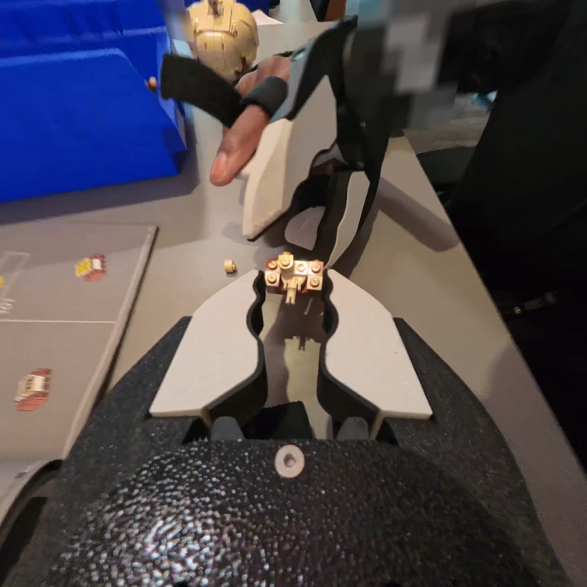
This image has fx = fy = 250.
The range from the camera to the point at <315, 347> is 17.9 centimetres.
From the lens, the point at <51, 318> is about 18.5 centimetres away.
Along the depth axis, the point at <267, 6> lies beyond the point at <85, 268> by 39.9 centimetres.
